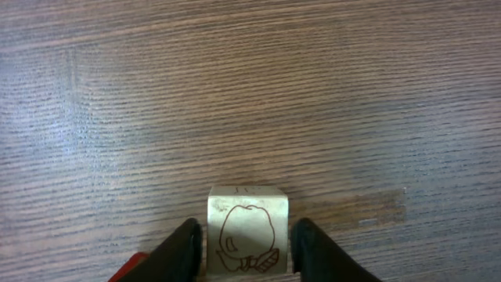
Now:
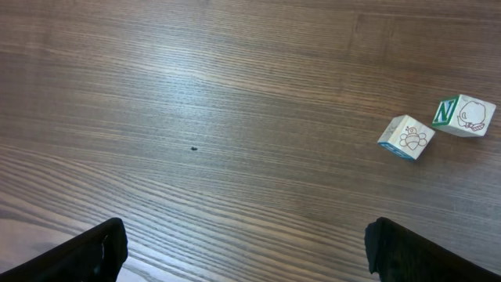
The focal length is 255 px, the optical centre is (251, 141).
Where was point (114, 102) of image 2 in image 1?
out of view
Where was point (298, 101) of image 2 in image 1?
out of view
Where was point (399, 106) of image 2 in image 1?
[140, 223]
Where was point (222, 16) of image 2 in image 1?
out of view
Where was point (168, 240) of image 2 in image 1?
out of view
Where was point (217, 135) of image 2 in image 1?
out of view
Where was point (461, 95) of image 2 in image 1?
[211, 199]
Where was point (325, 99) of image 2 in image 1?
out of view
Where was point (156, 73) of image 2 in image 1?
out of view
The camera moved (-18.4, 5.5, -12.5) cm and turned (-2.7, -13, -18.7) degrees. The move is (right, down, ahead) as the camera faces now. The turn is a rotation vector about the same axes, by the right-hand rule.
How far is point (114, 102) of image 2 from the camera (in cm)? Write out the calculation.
In image 1: out of view, so can't triangulate
Estimated depth: about 30.3 cm
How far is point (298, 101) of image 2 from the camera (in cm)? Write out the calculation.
In image 1: out of view, so can't triangulate
Estimated depth: about 27.1 cm
